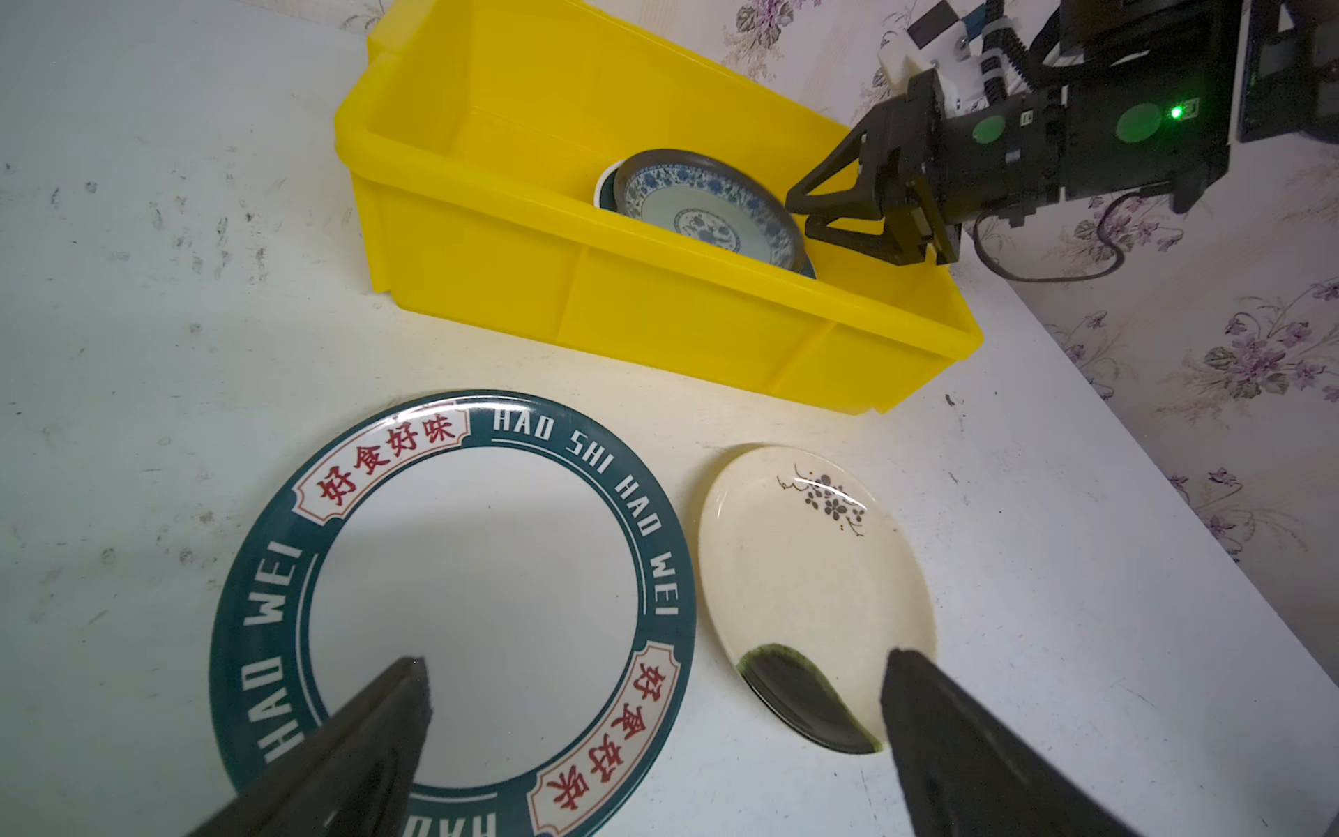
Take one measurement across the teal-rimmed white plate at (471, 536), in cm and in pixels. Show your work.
Physical size ≈ 17.7 cm
Edge pixels: (238, 552), (687, 676)
Apparent size = √((687 - 238)² + (676 - 552)²) = 466 px
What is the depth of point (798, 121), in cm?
41.0
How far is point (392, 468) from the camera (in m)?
0.213
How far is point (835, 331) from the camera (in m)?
0.282
